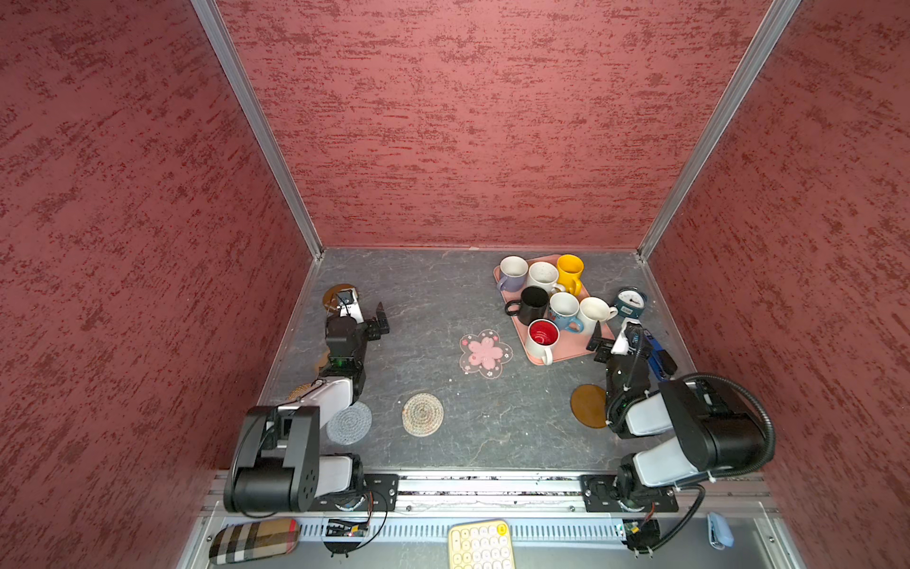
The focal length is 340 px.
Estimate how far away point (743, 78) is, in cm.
80.1
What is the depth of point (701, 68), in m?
0.808
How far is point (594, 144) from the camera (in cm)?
95.2
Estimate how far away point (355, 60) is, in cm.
79.7
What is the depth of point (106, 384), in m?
0.542
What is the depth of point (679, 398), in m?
0.502
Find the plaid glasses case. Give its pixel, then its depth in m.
(243, 540), 0.680 m
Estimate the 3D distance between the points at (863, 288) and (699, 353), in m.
0.454
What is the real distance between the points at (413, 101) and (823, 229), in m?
0.906
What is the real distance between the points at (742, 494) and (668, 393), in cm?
50.9
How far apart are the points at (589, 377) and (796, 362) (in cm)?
42.4
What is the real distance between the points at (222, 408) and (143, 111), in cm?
62.5
